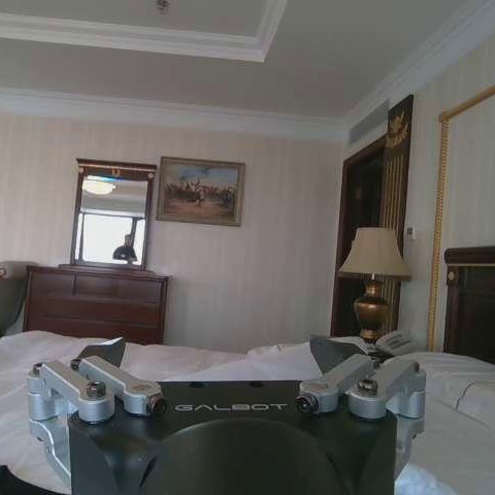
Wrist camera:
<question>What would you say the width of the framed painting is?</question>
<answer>approx. 0.77 m</answer>
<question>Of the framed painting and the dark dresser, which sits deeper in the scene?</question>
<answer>the framed painting</answer>
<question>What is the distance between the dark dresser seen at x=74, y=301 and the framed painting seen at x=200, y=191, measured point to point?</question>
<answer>approx. 1.47 m</answer>
